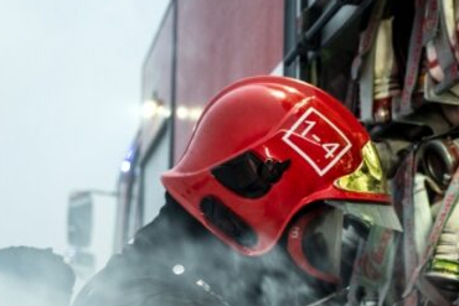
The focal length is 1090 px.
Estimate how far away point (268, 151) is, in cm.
155.3
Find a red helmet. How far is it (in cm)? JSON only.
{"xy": [276, 162], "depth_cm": 155.1}
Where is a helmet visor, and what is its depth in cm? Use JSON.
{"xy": [371, 187], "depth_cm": 162.5}
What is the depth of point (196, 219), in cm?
155.0
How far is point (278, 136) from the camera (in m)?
1.557
